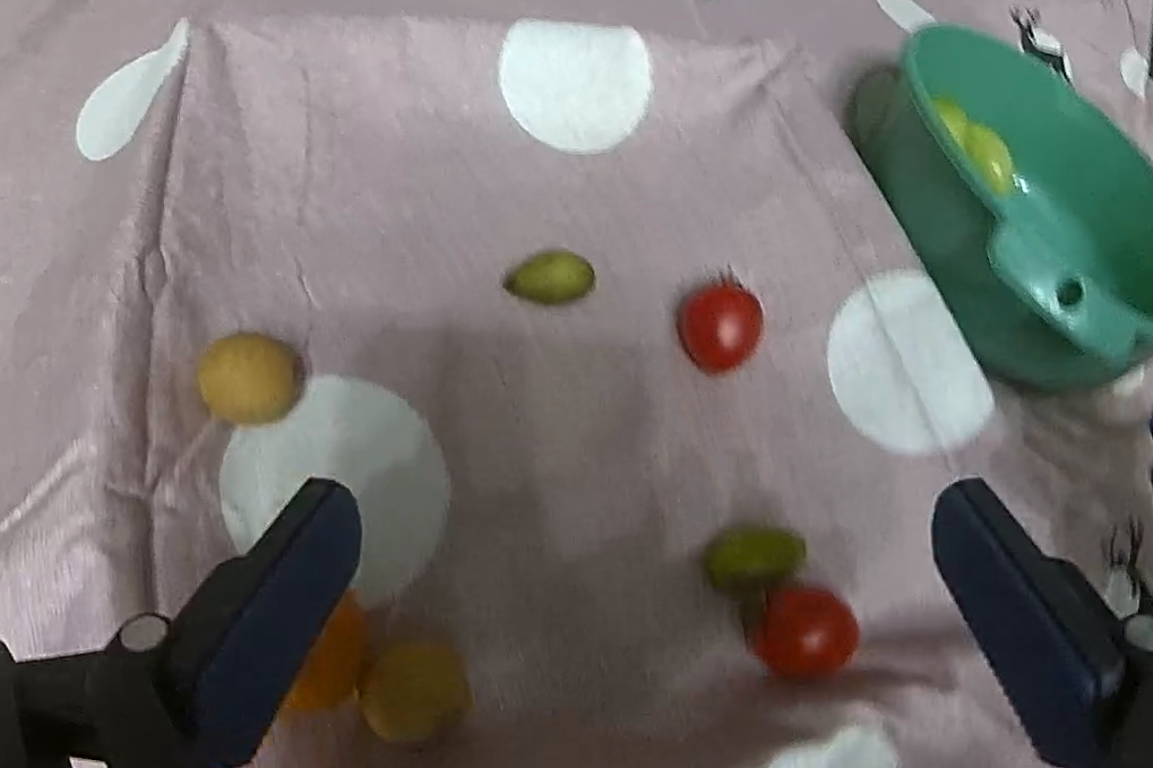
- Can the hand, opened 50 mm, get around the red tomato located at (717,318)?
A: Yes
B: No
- A
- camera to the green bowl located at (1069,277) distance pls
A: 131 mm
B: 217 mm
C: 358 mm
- B
